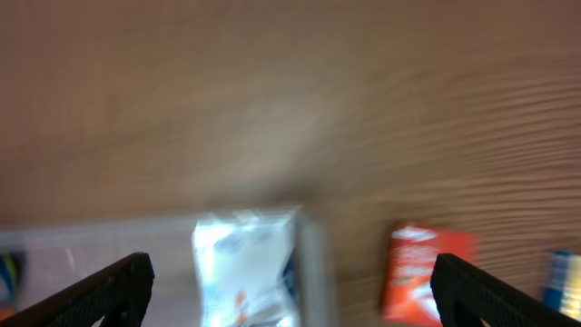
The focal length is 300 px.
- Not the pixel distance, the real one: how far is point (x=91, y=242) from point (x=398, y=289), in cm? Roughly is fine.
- Point (x=398, y=289) lies at a distance from point (x=91, y=242) of about 29 centimetres.
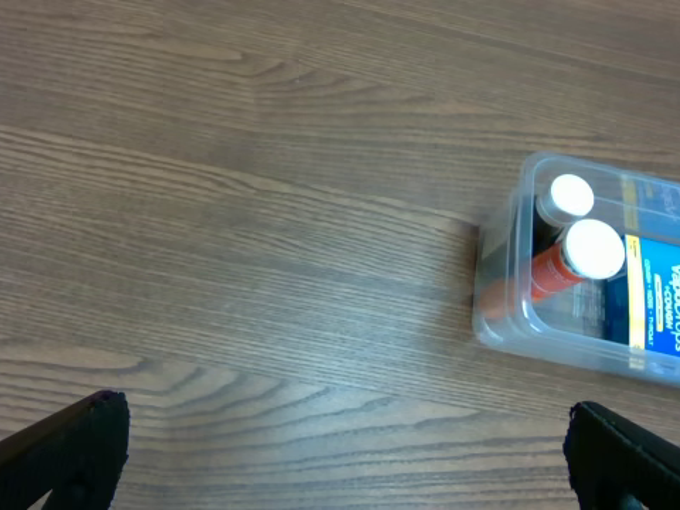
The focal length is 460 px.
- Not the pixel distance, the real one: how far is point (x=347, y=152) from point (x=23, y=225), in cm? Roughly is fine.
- Point (x=23, y=225) lies at a distance from point (x=347, y=152) of about 26 centimetres.
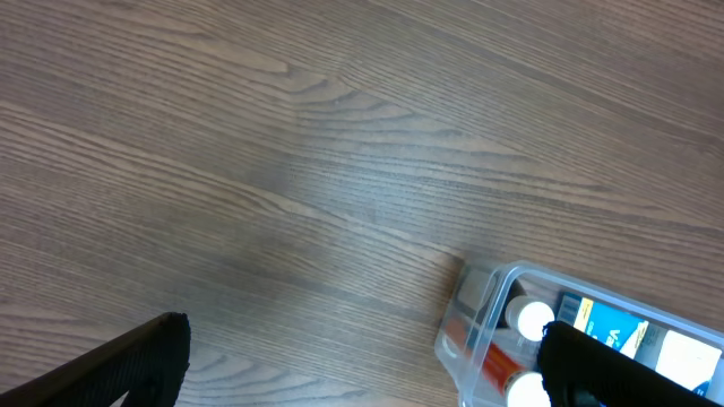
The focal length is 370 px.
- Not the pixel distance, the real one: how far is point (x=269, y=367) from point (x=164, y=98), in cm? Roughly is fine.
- Point (x=164, y=98) lies at a distance from point (x=269, y=367) of about 27 centimetres.
